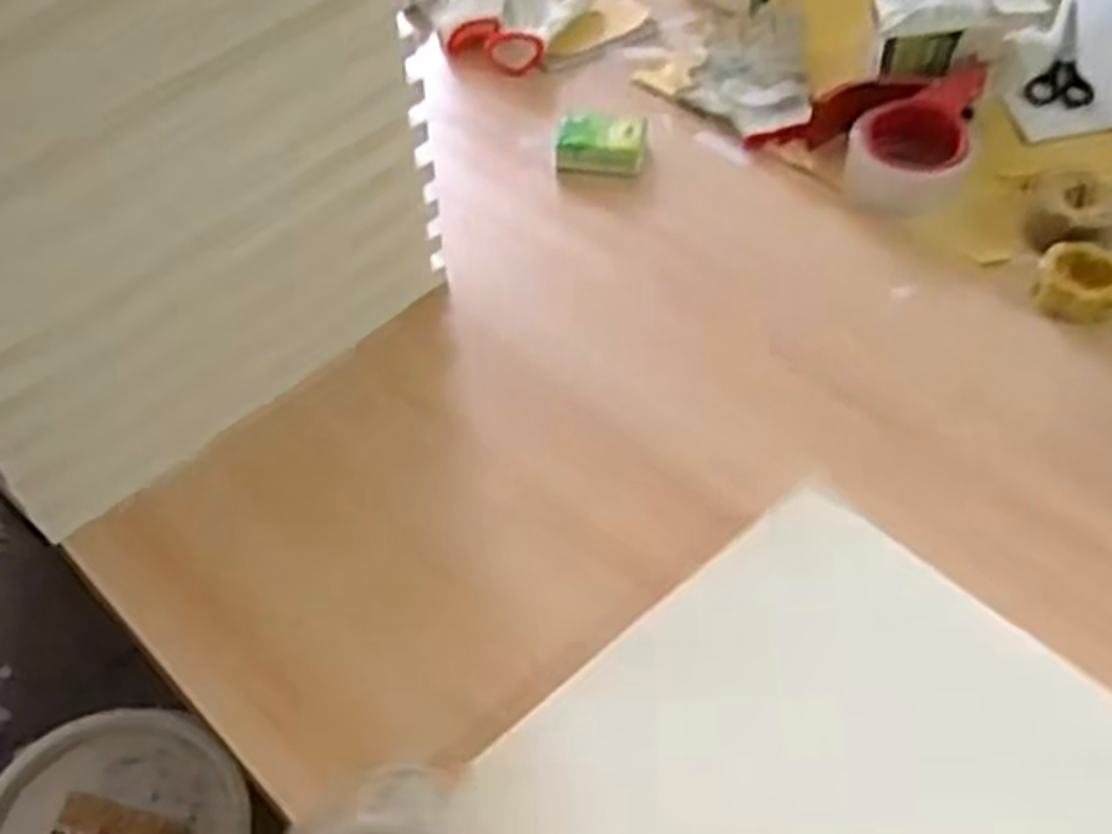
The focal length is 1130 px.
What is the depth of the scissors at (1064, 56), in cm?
99.6
